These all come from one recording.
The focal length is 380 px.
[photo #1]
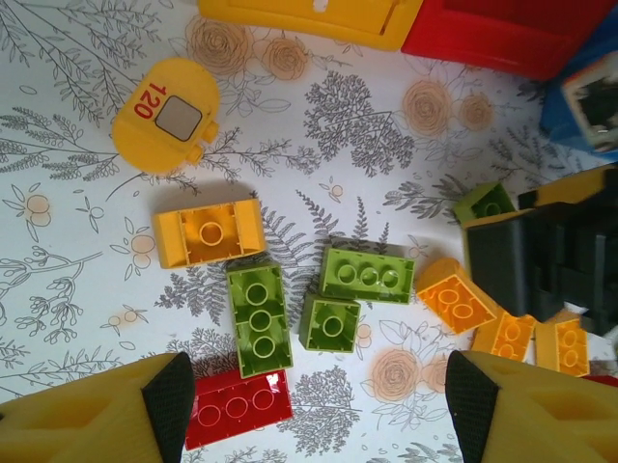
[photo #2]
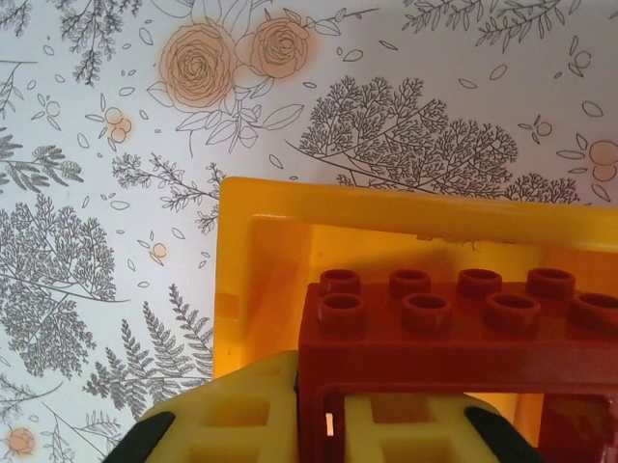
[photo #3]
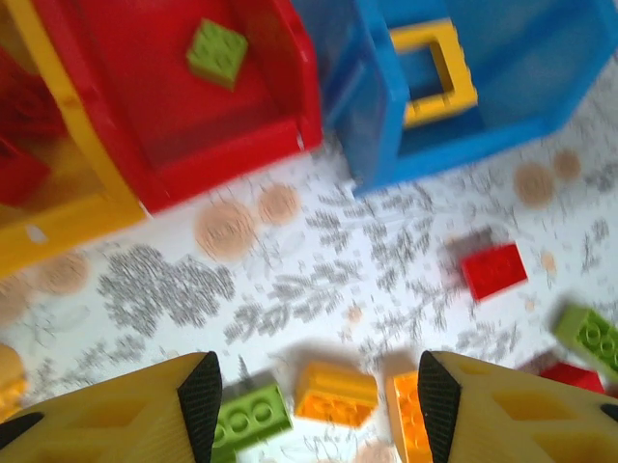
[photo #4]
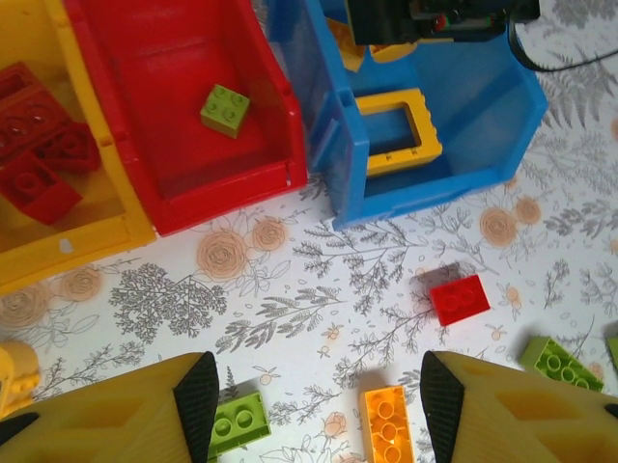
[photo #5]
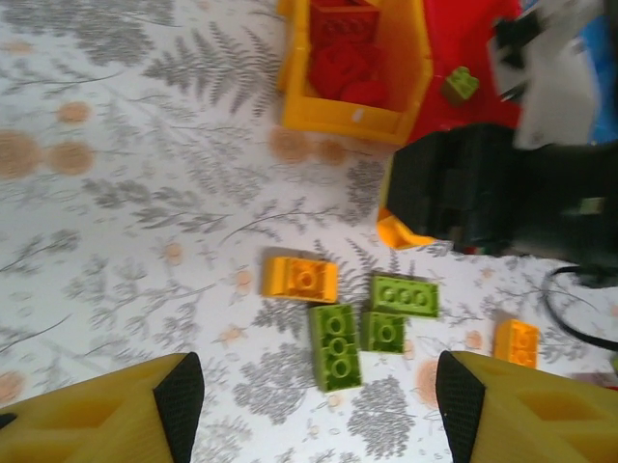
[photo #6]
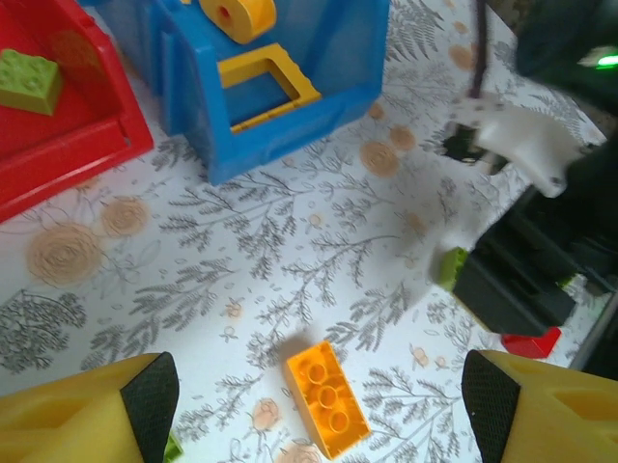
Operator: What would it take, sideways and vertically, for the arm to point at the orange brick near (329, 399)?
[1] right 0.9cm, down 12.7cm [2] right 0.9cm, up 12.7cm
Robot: [1]
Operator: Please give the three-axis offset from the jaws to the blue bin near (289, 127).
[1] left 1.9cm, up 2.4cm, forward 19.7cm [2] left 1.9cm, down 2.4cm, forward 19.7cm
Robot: [1]
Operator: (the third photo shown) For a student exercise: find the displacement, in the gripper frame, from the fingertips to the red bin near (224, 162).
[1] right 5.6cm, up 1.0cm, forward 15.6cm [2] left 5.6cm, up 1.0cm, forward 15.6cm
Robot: [2]
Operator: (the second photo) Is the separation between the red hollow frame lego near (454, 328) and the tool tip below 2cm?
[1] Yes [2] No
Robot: [2]
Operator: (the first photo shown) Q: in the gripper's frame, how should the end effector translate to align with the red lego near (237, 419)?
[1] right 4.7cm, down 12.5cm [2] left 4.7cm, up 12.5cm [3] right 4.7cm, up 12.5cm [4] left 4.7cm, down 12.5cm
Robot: [4]
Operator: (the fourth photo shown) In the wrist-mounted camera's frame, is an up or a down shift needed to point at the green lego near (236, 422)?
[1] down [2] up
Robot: [1]
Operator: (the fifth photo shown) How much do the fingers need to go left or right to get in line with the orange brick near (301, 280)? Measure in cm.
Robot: Left 1.1cm
